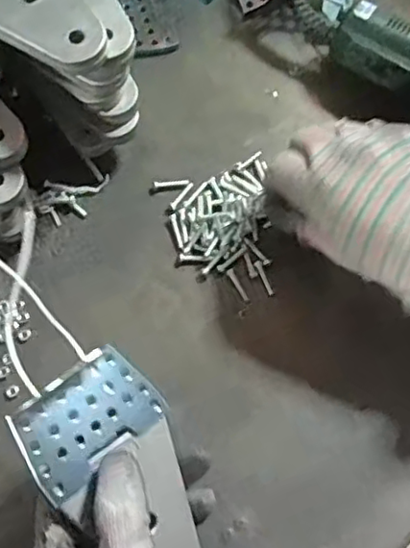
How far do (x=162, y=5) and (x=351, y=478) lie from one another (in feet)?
1.130

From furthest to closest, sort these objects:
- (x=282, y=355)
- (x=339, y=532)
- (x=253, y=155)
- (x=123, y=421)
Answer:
(x=253, y=155) > (x=282, y=355) > (x=339, y=532) > (x=123, y=421)

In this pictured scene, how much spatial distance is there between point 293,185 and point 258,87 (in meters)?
0.136

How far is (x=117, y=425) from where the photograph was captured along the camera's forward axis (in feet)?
0.944

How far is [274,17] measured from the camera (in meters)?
0.472

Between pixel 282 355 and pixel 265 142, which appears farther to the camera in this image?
pixel 265 142

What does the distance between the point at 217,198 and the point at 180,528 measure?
0.664 ft

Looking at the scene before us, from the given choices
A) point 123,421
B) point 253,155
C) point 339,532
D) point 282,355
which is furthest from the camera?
point 253,155

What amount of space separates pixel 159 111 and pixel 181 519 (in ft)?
0.869

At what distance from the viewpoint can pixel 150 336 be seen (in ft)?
1.243

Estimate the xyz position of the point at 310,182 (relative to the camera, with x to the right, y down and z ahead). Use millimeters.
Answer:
(53, -46, 326)

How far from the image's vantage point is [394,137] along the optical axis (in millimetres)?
332

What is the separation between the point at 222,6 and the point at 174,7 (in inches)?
1.37

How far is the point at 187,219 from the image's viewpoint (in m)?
0.402

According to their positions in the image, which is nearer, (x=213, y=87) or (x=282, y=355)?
(x=282, y=355)

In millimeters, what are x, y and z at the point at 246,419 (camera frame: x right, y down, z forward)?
(23, 83, 358)

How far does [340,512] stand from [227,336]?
11.6 centimetres

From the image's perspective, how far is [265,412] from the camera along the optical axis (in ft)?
1.177

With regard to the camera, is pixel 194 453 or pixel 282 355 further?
pixel 282 355

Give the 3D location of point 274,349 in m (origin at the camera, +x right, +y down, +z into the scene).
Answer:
(0.041, 0.045, 0.377)

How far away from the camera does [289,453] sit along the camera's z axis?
13.82 inches

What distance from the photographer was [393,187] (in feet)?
1.044

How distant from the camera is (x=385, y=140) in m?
0.331
